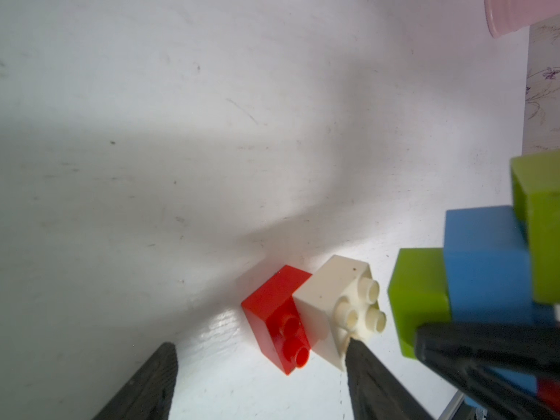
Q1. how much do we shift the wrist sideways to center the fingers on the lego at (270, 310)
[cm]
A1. right 0.3

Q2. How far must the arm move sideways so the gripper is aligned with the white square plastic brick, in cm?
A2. right 2.7

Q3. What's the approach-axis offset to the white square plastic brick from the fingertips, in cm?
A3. 0.7

